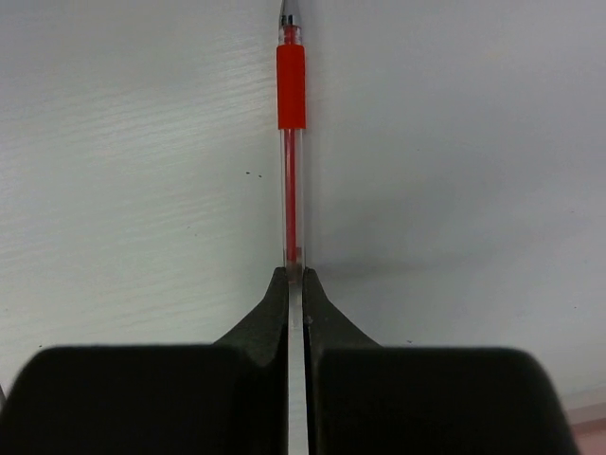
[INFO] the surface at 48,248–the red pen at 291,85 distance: 4 in.
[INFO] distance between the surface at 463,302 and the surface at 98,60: 7 in.
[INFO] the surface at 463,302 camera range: 6 in.
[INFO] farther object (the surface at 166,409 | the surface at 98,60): The surface at 98,60.
